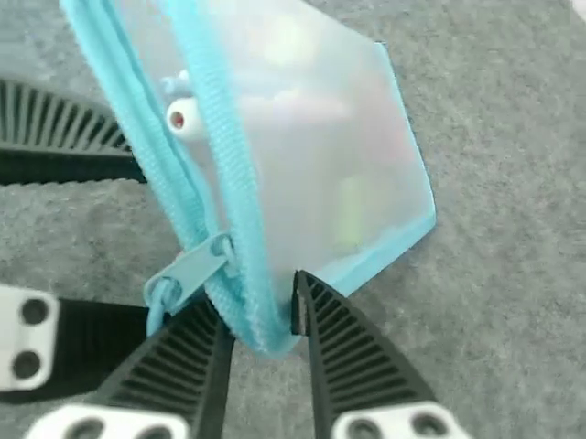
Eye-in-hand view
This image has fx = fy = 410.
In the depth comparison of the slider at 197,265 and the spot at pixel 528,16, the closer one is the slider at 197,265.
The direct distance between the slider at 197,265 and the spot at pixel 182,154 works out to 30 mm.
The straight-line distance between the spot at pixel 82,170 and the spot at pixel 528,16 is 356 mm.
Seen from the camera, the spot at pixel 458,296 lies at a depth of 262 mm.
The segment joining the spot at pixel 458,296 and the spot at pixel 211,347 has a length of 203 mm.
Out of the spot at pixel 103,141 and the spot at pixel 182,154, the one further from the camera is the spot at pixel 103,141.
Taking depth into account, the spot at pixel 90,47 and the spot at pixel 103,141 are 44 mm apart.
